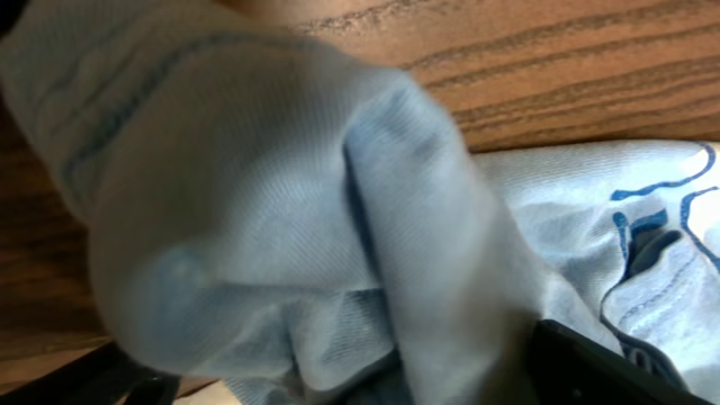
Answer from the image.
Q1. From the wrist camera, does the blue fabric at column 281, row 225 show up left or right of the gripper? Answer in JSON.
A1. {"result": "left"}

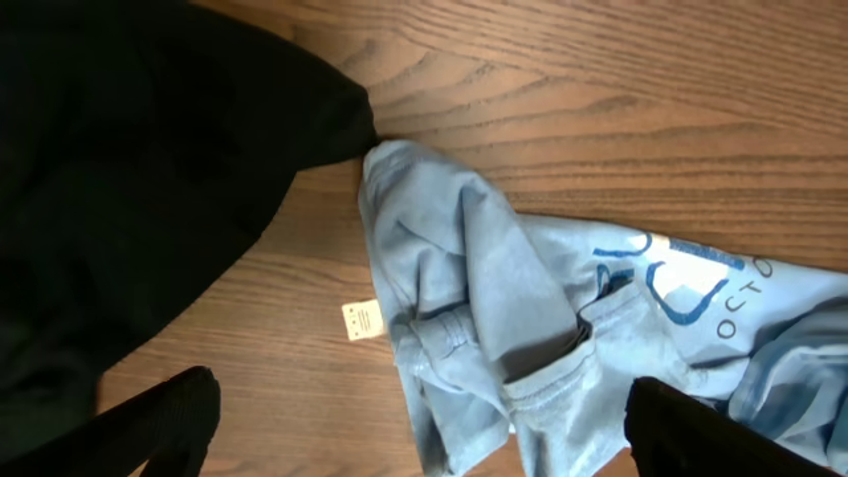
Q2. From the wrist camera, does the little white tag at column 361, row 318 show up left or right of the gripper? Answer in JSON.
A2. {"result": "left"}

